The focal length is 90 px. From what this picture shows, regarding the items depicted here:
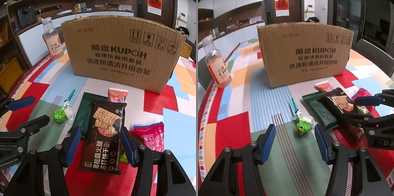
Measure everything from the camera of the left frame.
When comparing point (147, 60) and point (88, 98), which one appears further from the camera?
point (88, 98)

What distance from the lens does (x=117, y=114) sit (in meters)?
0.142

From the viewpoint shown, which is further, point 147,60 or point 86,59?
point 86,59

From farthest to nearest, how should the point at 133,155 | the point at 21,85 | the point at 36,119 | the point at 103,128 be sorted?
1. the point at 21,85
2. the point at 103,128
3. the point at 36,119
4. the point at 133,155

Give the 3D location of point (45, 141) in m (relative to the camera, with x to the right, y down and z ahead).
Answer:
(-0.106, 0.083, 0.148)

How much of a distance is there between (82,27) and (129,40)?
8.4cm

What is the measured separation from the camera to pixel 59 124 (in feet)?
0.553

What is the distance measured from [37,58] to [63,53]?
2.329ft

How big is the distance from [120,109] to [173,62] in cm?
12.9

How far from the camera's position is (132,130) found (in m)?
0.149

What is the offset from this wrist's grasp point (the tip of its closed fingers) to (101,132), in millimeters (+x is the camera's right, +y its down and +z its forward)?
(1, 5, 3)

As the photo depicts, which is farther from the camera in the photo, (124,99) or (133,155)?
(124,99)

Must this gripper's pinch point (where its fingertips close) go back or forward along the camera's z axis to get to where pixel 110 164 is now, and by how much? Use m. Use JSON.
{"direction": "back", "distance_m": 0.022}

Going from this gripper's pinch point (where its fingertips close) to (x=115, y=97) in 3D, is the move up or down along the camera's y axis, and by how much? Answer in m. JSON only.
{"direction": "up", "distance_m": 0.045}

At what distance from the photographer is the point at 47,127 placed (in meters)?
0.166

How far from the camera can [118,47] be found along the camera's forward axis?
14.3cm

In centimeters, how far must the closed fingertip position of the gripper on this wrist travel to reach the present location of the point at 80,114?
5.4

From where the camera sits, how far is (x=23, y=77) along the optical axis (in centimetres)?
30.4

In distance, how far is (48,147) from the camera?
141 mm

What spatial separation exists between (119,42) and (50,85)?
0.705 ft

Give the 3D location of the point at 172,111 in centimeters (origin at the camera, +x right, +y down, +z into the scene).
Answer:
(16.8, 2.8, 15.8)

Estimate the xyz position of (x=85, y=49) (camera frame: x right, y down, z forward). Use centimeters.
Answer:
(-2.6, -9.8, 16.9)

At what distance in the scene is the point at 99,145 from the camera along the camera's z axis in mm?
119

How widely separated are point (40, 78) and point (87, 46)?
0.685ft

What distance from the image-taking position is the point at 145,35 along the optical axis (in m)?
0.104

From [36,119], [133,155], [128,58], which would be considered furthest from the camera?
[128,58]

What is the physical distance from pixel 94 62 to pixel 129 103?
112mm
